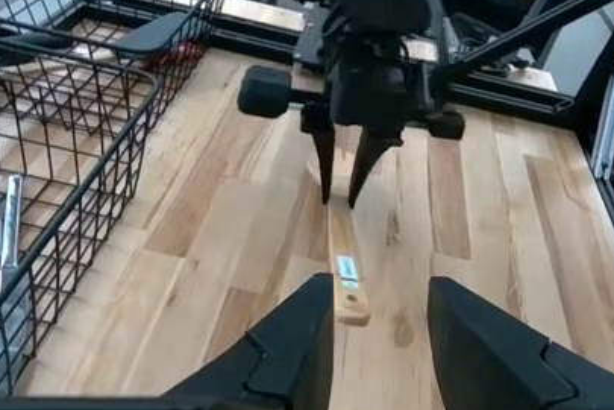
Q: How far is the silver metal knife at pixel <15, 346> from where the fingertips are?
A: 33.9 centimetres
